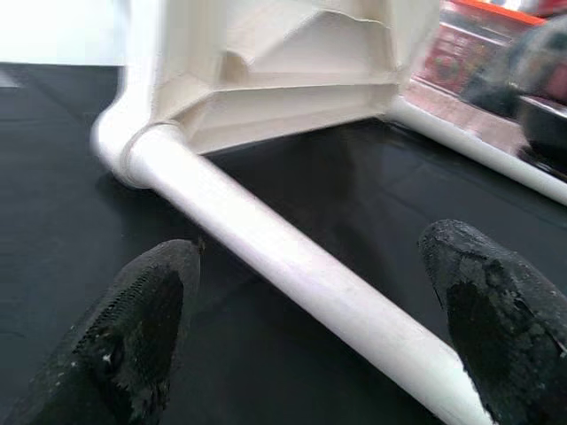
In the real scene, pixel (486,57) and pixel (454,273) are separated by 1244 millimeters, point to point.
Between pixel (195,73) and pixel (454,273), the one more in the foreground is pixel (454,273).
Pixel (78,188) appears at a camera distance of 231 millimeters.
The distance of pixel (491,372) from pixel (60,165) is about 270 millimeters.
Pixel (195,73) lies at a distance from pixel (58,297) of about 165 millimeters.
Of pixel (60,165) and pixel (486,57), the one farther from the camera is pixel (486,57).
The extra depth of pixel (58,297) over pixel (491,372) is 93 millimeters.
